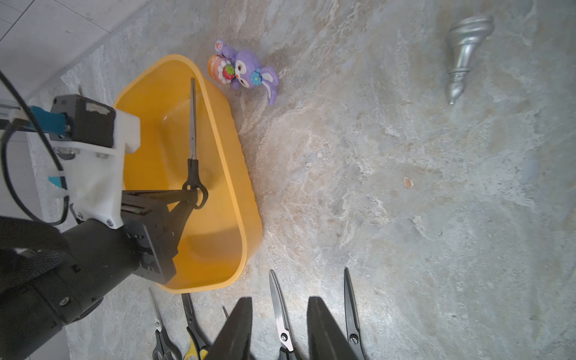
In a straight line, how far is the purple toy rabbit seen at (249,71) from the fingertips? Roughly is fine. Reply in plain English.
About 0.22m from the purple toy rabbit seen at (249,71).
Hey, is the silver ornament seen at (468,49) within 0.1m of your fingertips right now? Answer yes or no.
No.
Operator check: the yellow box seen at (246,193) left or right of TCP? Reply in plain English.
I'm going with left.
How far is the yellow box seen at (246,193) in front of your fingers, counting only the gripper's forward direction? Roughly is fine. Reply in plain English.
Approximately 0.16m.
